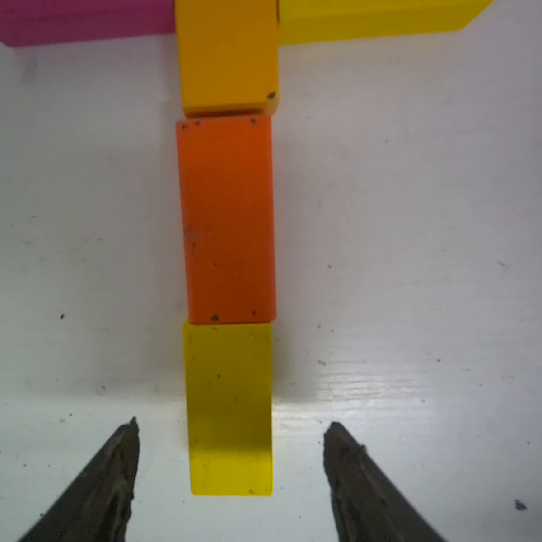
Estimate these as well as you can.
To line the gripper up with the magenta block at pixel (70, 21), it should move 0.05 m left and 0.11 m up.
The magenta block at pixel (70, 21) lies ahead of the gripper tips, along the gripper axis, by 0.05 m.
